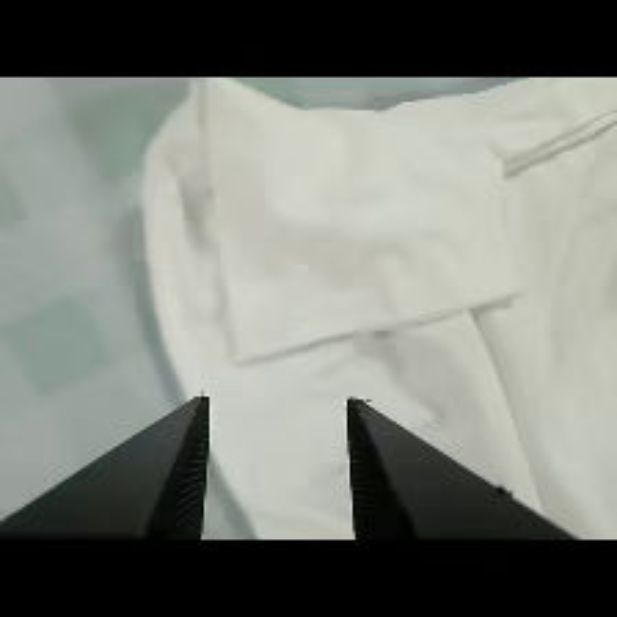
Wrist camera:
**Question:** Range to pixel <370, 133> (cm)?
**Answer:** approximately 35.6 centimeters

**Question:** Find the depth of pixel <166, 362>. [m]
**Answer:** approximately 0.319 meters

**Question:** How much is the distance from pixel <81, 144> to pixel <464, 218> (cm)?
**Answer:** approximately 21.1 centimeters

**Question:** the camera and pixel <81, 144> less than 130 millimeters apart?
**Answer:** no

